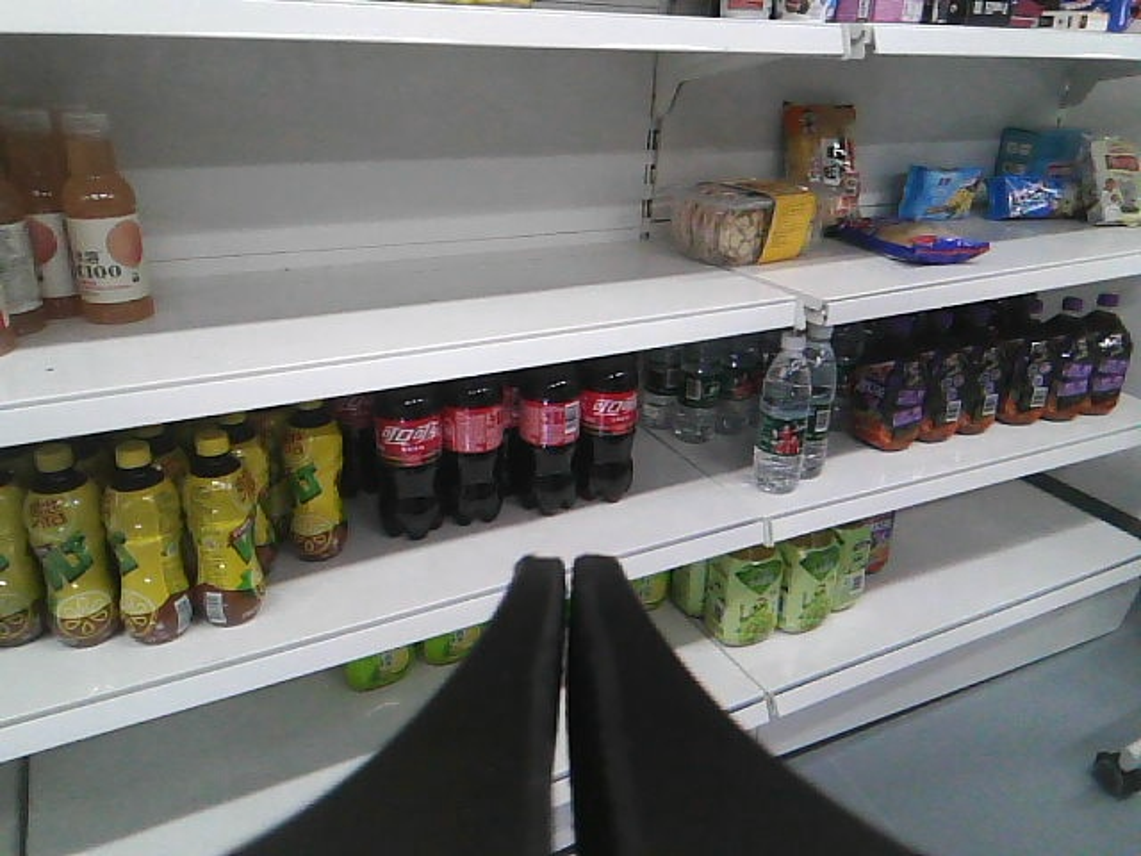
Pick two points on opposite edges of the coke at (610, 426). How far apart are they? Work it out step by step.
Actual size ≈ 7.0 cm
Opposite edges: (582, 425), (635, 428)
Size in pixels = √((635 − 582)² + (428 − 425)²) = 53 px
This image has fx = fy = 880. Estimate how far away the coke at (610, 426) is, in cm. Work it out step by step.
Depth = focal length × actual size ÷ size in pixels = 880 × 7.0 ÷ 53 = 116.2 cm
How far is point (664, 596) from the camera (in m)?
1.361
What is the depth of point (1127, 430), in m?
1.448
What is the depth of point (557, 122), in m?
1.176
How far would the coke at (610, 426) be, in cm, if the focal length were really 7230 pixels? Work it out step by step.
Depth = focal length × actual size ÷ size in pixels = 7230 × 7.0 ÷ 53 = 954.9 cm
